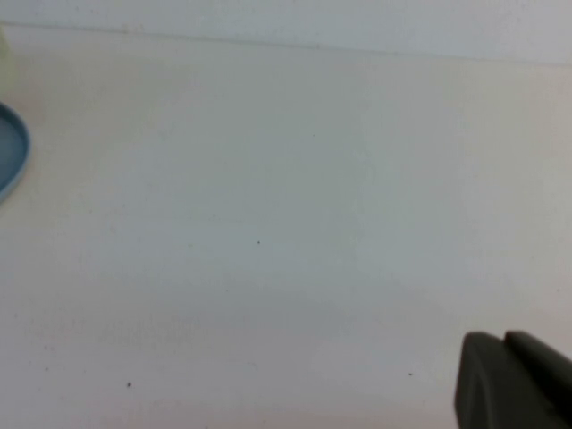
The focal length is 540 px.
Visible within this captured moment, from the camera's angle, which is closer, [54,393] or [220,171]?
[54,393]

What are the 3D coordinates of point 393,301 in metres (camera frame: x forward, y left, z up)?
(0.323, -0.065, -0.045)

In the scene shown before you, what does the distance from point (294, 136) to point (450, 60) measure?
241mm

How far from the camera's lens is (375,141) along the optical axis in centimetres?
44.9

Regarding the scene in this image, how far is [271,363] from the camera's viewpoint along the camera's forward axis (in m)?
0.283

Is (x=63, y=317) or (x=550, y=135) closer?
(x=63, y=317)

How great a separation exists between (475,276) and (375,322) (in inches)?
3.22

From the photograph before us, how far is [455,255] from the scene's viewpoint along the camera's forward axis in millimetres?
359

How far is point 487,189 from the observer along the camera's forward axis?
0.416 metres

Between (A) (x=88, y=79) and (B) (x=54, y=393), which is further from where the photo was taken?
(A) (x=88, y=79)

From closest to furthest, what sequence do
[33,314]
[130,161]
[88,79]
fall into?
[33,314] < [130,161] < [88,79]

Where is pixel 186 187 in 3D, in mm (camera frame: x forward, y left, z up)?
(380, 69, 27)

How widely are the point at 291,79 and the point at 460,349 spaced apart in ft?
1.013

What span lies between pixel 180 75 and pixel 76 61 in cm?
9.4

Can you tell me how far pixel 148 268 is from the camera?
32.1cm

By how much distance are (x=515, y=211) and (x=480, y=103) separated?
157 mm

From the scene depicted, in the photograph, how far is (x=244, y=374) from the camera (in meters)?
0.276

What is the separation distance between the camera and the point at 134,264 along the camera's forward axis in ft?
1.058

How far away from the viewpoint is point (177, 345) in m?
0.284

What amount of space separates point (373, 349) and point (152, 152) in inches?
8.66

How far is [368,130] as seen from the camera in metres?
0.460

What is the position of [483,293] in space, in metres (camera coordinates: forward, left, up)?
(0.337, -0.123, -0.042)

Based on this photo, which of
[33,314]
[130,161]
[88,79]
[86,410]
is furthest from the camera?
[88,79]
